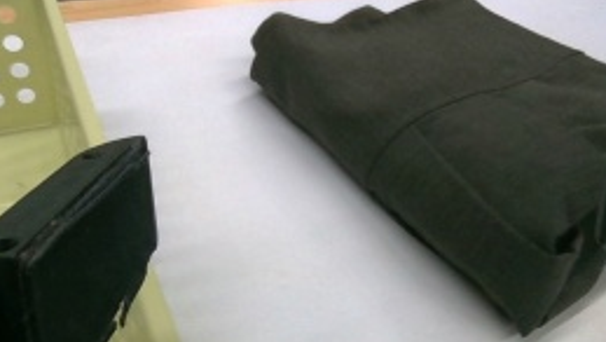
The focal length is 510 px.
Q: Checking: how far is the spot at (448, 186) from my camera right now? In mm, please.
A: 227 millimetres
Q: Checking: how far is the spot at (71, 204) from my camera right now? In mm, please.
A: 73 millimetres
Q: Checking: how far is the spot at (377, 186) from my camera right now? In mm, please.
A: 256 millimetres
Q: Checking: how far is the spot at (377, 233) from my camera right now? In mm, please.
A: 258 millimetres
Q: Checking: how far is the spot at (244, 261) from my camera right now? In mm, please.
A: 238 millimetres
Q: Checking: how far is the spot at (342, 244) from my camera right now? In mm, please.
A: 250 millimetres
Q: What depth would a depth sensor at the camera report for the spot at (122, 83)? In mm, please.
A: 343 millimetres
